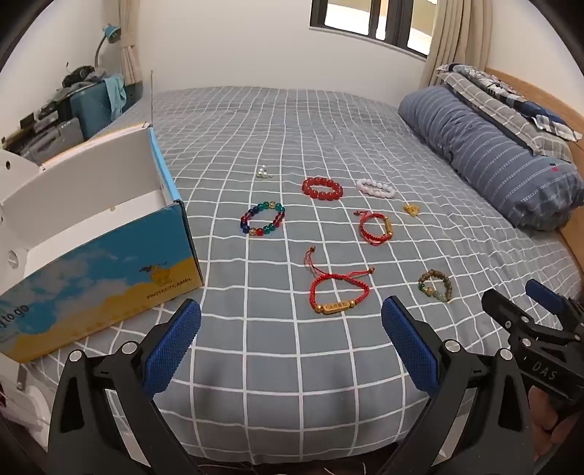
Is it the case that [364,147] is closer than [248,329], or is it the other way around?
[248,329]

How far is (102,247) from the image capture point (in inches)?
4.92

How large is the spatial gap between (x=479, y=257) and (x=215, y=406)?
1.494 ft

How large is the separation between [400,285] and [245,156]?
40.8cm

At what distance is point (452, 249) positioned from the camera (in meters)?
0.310

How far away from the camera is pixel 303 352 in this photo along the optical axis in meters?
0.188

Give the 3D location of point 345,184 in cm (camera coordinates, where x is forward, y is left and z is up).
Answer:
(41.5, -10.5, 10.7)

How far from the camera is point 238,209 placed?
322mm

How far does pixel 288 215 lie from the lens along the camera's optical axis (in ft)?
1.063

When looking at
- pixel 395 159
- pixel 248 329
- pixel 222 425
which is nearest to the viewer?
pixel 222 425

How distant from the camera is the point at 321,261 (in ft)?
0.885

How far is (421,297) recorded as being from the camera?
24.0 cm

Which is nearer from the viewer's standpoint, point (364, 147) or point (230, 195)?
point (230, 195)

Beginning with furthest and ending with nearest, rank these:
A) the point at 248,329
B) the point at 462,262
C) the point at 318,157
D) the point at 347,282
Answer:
the point at 318,157 → the point at 462,262 → the point at 347,282 → the point at 248,329

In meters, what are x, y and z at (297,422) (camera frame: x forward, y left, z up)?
(0.143, -0.005, -0.153)

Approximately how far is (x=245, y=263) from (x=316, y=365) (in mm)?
139

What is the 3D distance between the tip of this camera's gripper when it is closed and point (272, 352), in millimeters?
88

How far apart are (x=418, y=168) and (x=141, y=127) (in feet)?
2.243

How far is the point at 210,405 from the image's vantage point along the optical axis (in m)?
0.145

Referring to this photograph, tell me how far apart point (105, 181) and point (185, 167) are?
0.179 metres

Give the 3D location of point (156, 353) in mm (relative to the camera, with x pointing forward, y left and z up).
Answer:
(63, 49, -41)

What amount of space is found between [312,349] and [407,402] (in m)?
0.113

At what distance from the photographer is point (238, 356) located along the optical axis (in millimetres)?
180

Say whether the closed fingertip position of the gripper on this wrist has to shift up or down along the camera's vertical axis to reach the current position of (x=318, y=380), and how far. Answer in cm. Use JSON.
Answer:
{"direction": "down", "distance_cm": 8.8}

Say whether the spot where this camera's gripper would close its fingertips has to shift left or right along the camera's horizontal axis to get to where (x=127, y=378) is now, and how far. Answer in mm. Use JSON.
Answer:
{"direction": "left", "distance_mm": 52}

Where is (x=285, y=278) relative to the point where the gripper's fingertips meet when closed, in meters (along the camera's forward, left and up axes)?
(0.118, 0.005, -0.008)

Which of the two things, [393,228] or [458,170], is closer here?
[393,228]
